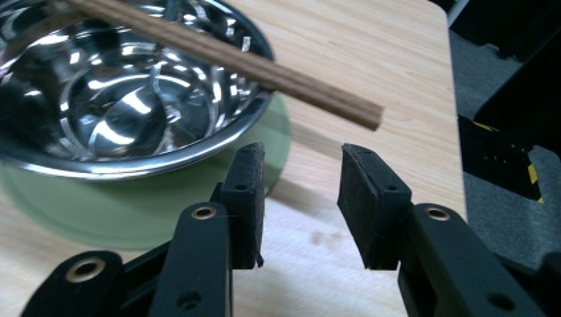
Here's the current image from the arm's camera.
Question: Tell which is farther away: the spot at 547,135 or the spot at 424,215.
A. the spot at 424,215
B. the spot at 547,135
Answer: B

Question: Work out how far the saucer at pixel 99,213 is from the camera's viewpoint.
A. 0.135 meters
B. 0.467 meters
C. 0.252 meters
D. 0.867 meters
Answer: A

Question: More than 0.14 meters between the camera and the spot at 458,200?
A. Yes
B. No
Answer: A

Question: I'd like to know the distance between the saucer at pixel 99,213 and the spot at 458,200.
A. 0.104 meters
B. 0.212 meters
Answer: B

